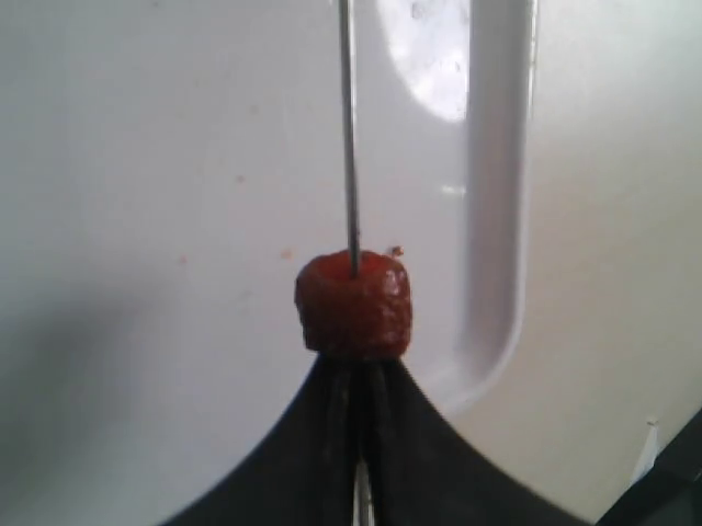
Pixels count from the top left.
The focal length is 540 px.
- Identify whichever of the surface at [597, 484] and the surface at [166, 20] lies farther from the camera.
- The surface at [597, 484] is more distant.
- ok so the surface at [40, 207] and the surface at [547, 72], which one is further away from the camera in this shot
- I'd go with the surface at [547, 72].
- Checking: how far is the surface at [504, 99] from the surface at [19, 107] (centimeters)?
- Roughly 13.0cm in a straight line.
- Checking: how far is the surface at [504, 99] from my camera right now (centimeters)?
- It's 16.8cm away.
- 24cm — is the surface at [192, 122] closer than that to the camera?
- Yes
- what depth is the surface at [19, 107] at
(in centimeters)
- It's roughly 10.0cm from the lens.
